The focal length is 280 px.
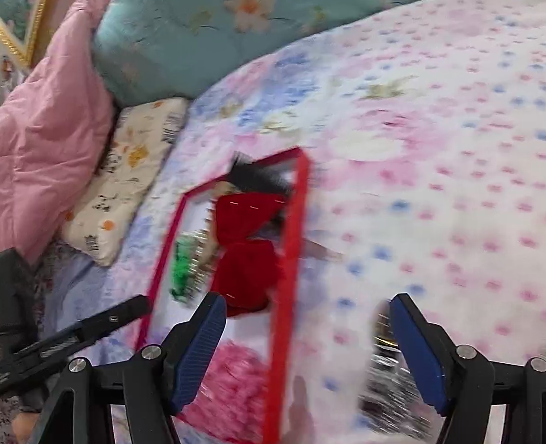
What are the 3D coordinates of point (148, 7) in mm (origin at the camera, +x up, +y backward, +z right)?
(438, -409, -277)

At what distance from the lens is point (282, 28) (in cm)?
40.9

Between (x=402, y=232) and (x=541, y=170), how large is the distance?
5.21 inches

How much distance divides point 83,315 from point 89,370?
1.925 ft

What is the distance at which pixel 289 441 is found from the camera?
16.5cm

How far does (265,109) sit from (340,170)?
0.226m

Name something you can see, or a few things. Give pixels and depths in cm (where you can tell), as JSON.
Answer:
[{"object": "blurred watch", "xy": [383, 373], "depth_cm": 16.2}, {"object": "pink quilt", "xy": [13, 164]}]

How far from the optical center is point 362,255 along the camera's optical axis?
0.709 ft

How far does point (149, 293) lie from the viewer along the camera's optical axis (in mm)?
333

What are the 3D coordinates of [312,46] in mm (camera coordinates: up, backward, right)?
(288, -390, 57)

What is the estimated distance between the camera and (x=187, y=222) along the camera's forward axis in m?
0.401

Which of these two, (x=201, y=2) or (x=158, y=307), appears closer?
(x=158, y=307)

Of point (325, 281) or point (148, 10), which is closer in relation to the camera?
point (325, 281)

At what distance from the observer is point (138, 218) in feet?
1.811

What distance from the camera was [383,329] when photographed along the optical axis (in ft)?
0.585

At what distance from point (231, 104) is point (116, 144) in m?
0.398

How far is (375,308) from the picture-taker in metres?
0.190

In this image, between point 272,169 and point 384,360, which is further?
point 272,169
